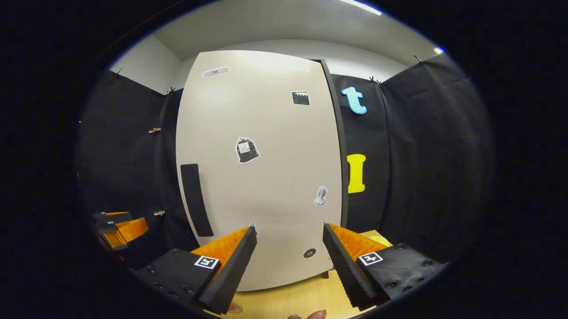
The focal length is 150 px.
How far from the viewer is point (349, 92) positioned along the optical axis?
786 millimetres

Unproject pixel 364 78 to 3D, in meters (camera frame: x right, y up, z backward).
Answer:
(0.655, 0.787, -0.833)

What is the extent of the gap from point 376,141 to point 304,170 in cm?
80.2

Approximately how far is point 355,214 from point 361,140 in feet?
1.806

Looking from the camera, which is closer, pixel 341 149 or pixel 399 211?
pixel 341 149

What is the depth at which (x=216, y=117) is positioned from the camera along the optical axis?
210 millimetres

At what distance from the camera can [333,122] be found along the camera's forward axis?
0.282m

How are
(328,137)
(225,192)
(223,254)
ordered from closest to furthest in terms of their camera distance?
1. (223,254)
2. (225,192)
3. (328,137)

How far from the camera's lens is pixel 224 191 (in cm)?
21.7

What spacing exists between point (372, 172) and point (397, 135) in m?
0.343

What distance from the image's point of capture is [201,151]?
202 millimetres

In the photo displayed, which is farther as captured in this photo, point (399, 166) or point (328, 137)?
point (399, 166)

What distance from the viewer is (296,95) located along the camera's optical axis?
0.846 feet

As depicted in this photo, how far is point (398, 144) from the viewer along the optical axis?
28.22 inches

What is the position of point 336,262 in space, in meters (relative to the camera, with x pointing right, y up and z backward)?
(0.042, -0.093, -0.085)

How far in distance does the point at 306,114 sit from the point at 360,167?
70.4 centimetres

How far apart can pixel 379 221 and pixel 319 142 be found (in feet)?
3.285

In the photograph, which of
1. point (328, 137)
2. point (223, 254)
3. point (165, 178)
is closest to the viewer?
point (223, 254)

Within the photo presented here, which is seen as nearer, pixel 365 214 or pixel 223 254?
pixel 223 254

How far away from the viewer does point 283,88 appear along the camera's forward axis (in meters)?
0.250

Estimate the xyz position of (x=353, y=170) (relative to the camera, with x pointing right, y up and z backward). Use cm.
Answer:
(41.8, -5.2, -80.5)

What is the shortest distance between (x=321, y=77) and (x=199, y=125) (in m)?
0.292

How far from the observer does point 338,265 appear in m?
0.077
